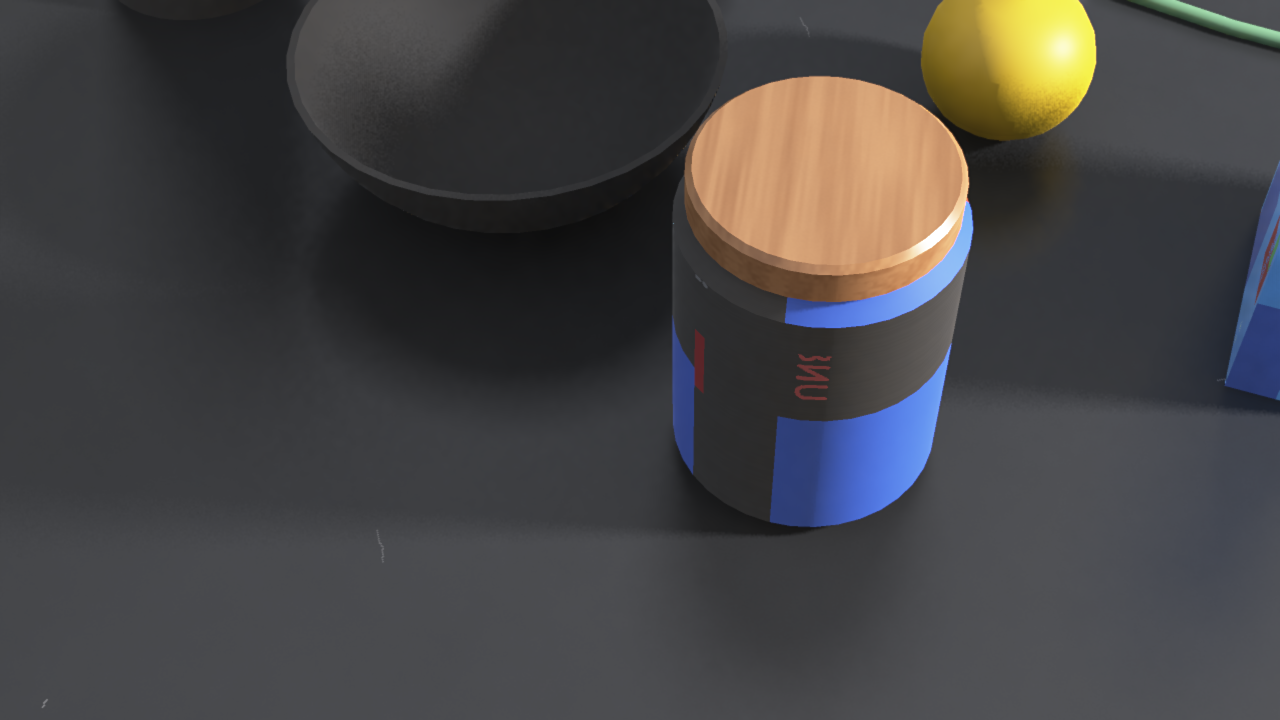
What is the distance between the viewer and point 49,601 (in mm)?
547

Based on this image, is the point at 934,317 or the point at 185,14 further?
the point at 185,14

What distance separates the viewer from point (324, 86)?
650mm

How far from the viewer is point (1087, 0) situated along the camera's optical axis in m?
0.731

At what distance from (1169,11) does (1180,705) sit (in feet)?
1.085

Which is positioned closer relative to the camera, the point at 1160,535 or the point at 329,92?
the point at 1160,535

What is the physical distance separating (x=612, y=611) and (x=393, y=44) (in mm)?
268

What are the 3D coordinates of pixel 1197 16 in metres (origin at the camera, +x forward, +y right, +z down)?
(0.716, 0.235, -0.145)

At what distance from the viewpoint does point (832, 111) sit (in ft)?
1.655

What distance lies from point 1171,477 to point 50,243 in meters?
0.421

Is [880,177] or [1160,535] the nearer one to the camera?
[880,177]

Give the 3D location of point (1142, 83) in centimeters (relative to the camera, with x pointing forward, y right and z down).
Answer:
(69.7, 20.6, -11.4)

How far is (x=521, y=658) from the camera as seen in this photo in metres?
0.531

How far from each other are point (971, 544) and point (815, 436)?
7.7 centimetres

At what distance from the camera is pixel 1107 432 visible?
0.583 meters

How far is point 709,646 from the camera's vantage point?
1.748ft

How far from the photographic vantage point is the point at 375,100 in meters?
0.673
